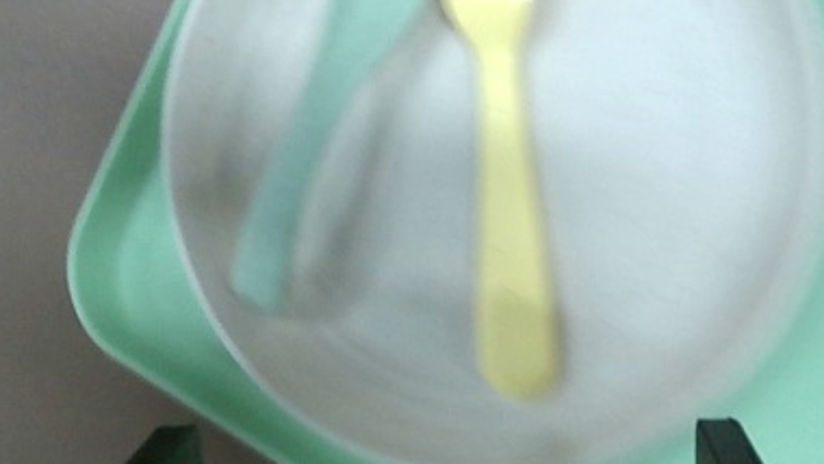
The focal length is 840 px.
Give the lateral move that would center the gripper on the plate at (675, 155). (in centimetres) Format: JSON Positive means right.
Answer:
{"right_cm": 6.1}
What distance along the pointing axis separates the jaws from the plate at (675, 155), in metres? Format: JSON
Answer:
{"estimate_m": 0.088}
